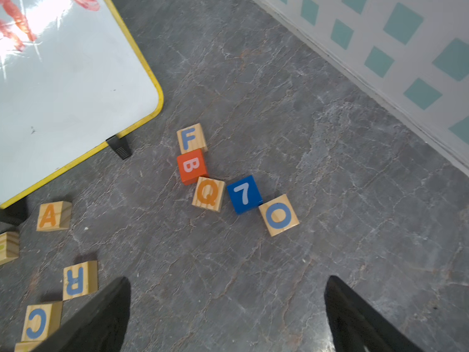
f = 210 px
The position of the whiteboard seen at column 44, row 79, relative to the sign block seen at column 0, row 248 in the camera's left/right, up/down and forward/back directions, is 8.0 centimeters right, 17.1 centimeters up and 3.2 centimeters back.
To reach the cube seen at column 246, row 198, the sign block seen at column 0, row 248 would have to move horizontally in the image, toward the right.
